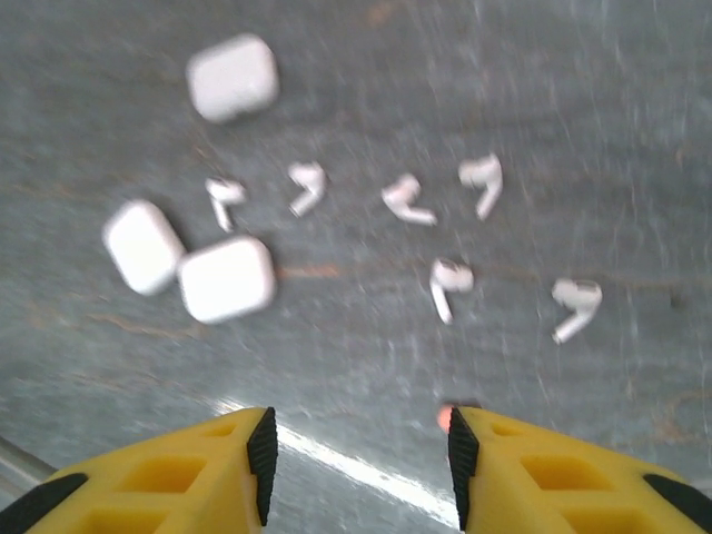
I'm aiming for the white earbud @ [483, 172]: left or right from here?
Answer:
Right.
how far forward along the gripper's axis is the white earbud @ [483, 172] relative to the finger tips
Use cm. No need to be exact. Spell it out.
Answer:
Sixteen centimetres.
